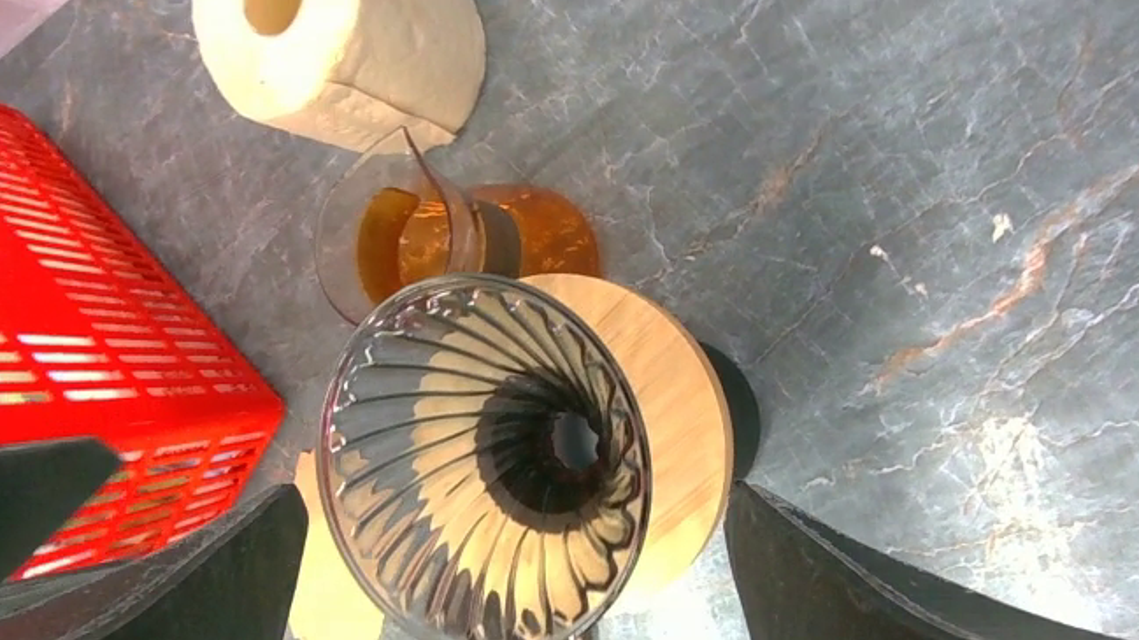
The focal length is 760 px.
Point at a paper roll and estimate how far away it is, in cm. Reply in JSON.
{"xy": [344, 53], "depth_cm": 33.8}
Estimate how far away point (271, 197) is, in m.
0.507
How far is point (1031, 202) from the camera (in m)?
0.309
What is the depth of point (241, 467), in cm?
50.4
